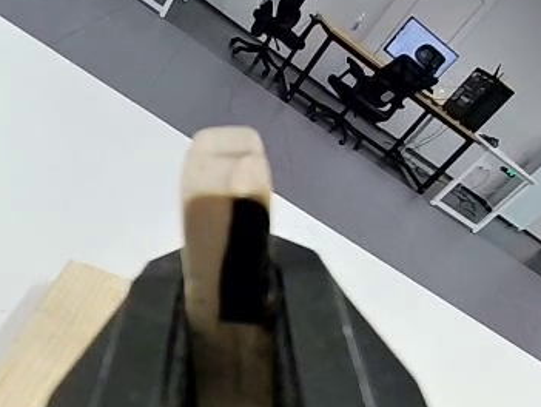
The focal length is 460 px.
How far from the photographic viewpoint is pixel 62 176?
0.313 m

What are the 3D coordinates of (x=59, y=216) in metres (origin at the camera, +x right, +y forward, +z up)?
(-0.134, 0.281, -0.008)

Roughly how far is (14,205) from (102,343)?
240 mm

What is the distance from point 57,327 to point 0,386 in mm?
39

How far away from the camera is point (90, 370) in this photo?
57 millimetres

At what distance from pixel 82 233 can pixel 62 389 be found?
9.67 inches

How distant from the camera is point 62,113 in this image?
1.228 feet

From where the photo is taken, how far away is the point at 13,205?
0.262 meters

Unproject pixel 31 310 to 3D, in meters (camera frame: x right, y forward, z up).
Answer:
(-0.118, 0.215, -0.053)

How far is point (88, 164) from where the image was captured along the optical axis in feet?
1.129

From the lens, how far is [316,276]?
2.88 inches

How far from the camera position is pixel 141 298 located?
2.68 inches

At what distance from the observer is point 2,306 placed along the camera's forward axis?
20.6 centimetres

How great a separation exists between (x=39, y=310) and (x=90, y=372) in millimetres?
177
